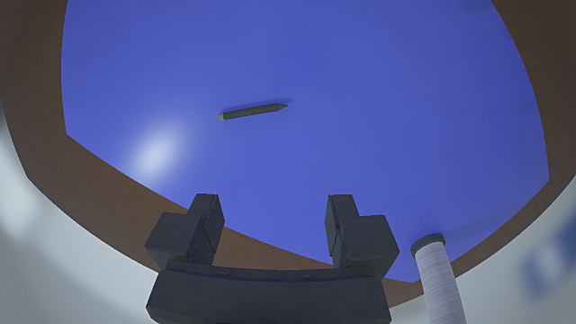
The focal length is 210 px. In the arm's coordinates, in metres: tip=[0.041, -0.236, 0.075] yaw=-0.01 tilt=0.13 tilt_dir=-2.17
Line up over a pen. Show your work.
Pen: at (251, 111)
Spot straight below the gripper: (289, 108)
Offset right in the image: about -0.045 m
Offset up in the image: about 0.001 m
Image right, in the arm's axes = (cos(yaw), sin(yaw)) = (cos(-0.01), sin(-0.01)) = (1.000, -0.010)
Image up, in the arm's axes = (-sin(yaw), cos(yaw)) = (0.010, 1.000)
Move = offset right * image right + offset up * image up = -0.045 * (1.000, -0.010) + 0.001 * (0.010, 1.000) = (-0.045, 0.001) m
New position = tip + move = (0.041, -0.236) + (-0.045, 0.001) = (-0.004, -0.235) m
Length of the move = sqrt((-0.045)^2 + 0.001^2) = 0.045 m
Lined up before the move (within 0.02 m)? 0.045 >= 0.02, so no
